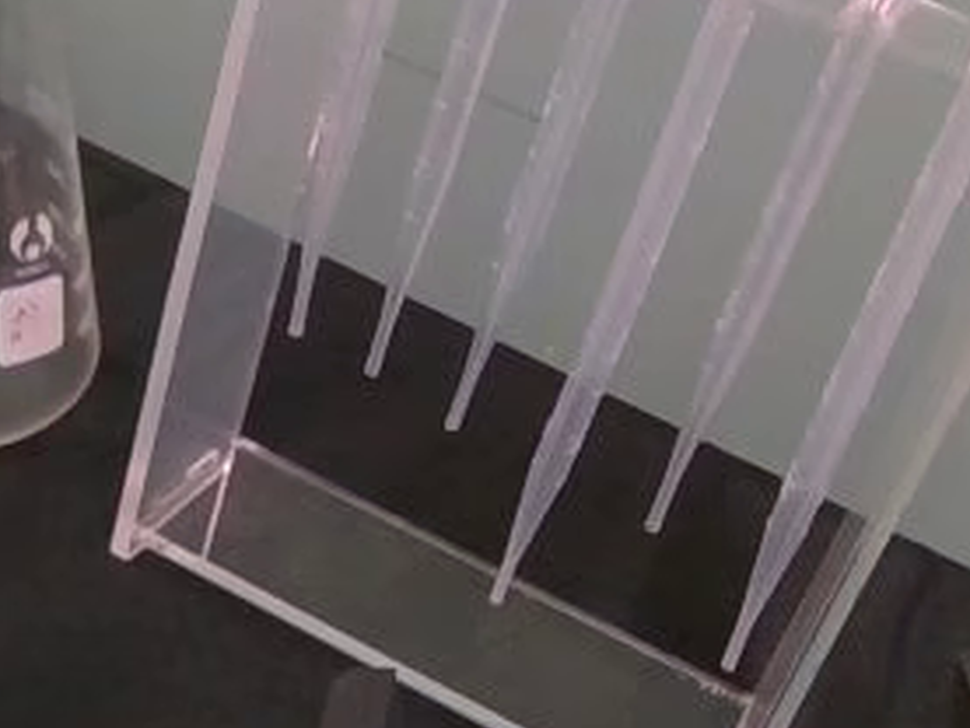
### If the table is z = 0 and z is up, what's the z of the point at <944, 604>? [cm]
0.0 centimeters

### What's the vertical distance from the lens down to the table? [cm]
23.1 centimeters

